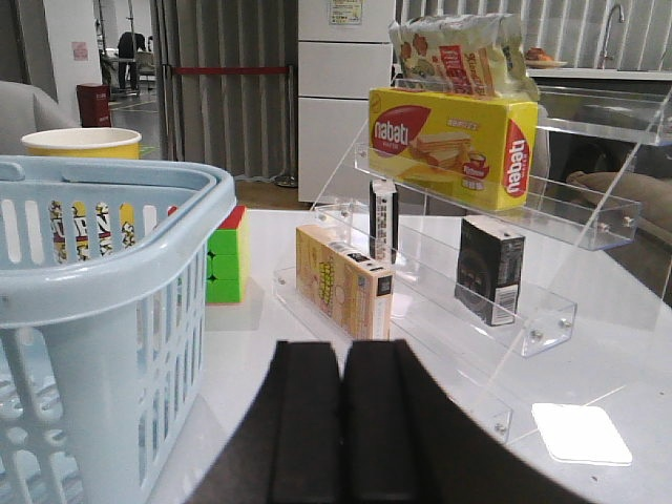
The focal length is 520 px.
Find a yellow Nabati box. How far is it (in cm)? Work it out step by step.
Pixel: (463, 147)
Edge pixels: (445, 196), (454, 94)
Apparent span = √((454 − 445)² + (196 − 94)²) = 102 px
Real span ≈ 9.2 cm
Distance = focal length × real span / apparent span = 520 × 9.2 / 102 = 46.9 cm
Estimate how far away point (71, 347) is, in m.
0.230
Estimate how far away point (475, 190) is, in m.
0.458
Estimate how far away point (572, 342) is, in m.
0.529
